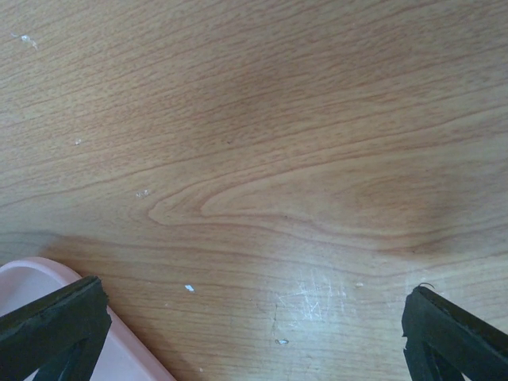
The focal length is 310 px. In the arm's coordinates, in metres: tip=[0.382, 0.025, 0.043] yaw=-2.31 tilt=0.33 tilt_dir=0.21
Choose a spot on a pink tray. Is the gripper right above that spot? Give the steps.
Pink tray: pixel (27, 279)
Going straight down, the gripper lands at: (280, 254)
Error right in the image ~ -0.134 m
Error up in the image ~ -0.031 m
Image right, in the arm's axes = (cos(yaw), sin(yaw)) = (cos(-2.31), sin(-2.31)) = (-0.674, -0.739)
Image up, in the arm's axes = (-sin(yaw), cos(yaw)) = (0.739, -0.674)
Move = error right * image right + error up * image up = -0.134 * (-0.674, -0.739) + (-0.031) * (0.739, -0.674) = (0.067, 0.120) m
Goal = tip + move = (0.382, 0.025) + (0.067, 0.120) = (0.449, 0.145) m
Distance to move = sqrt(0.067**2 + 0.120**2) = 0.137 m
Lined up (within 0.02 m)? 0.137 >= 0.02, so no
